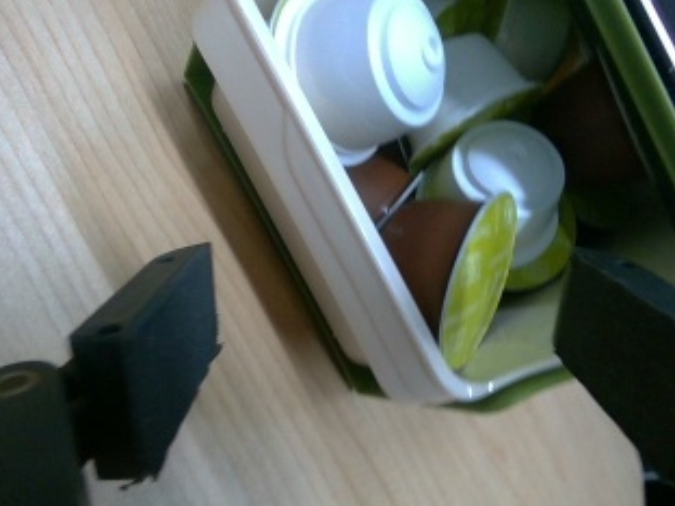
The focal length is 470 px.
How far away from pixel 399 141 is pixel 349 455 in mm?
115

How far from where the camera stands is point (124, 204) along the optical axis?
140mm

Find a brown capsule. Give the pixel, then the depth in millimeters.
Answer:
[448, 271], 120 millimeters

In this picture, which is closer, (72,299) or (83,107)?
(72,299)

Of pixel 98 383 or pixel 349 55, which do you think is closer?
pixel 98 383

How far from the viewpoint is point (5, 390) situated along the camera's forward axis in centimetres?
6.1

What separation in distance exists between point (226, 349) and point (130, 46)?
0.110 meters

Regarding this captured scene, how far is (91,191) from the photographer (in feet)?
0.440

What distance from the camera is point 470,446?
0.237 metres

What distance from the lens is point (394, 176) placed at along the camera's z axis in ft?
0.507

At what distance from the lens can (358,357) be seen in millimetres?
170

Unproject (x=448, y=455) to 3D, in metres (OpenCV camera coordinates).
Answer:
(0.052, 0.095, 0.220)

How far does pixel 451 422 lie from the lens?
23.1 centimetres

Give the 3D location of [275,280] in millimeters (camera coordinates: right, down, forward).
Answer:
(-23, 10, 176)

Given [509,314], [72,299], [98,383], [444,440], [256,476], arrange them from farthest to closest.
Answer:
1. [444,440]
2. [509,314]
3. [256,476]
4. [72,299]
5. [98,383]

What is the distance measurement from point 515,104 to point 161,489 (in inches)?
6.24

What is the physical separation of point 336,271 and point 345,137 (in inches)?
1.50

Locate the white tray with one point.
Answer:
(314, 210)

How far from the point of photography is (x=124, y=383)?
0.064 m
